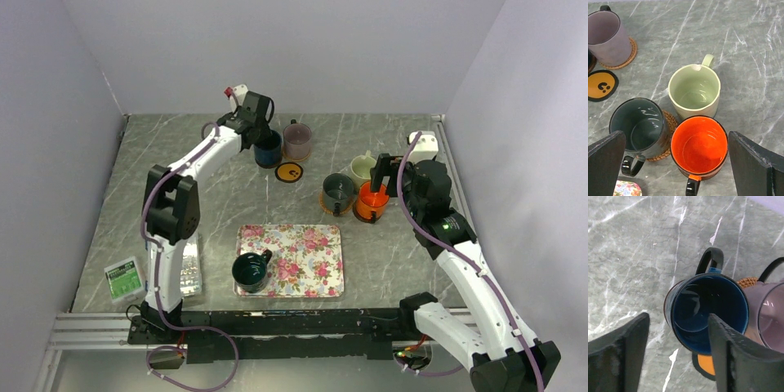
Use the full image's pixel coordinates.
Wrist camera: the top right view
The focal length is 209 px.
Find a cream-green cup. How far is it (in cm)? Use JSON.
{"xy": [695, 91], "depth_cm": 41.7}
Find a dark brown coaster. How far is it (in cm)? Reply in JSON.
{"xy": [589, 69], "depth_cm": 48.7}
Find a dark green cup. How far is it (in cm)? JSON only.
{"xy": [638, 124], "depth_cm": 39.3}
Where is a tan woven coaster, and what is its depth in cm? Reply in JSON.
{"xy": [629, 48], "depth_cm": 47.1}
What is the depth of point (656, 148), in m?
0.342
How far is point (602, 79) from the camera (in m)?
0.478
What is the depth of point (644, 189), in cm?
38.0
